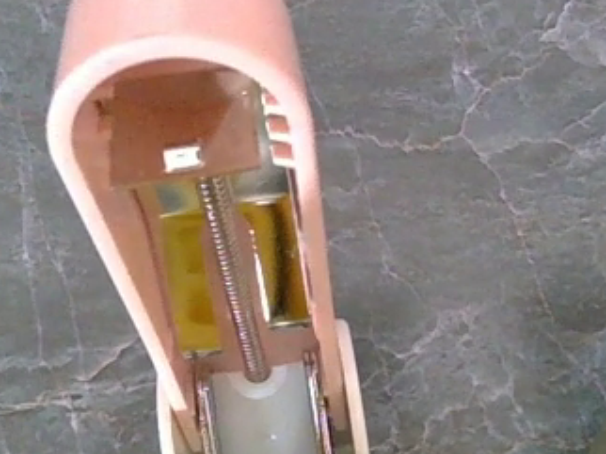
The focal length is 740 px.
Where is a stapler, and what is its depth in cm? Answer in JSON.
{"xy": [179, 113], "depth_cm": 6.6}
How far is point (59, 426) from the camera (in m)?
0.121
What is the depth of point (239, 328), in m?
0.093
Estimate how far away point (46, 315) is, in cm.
12.3
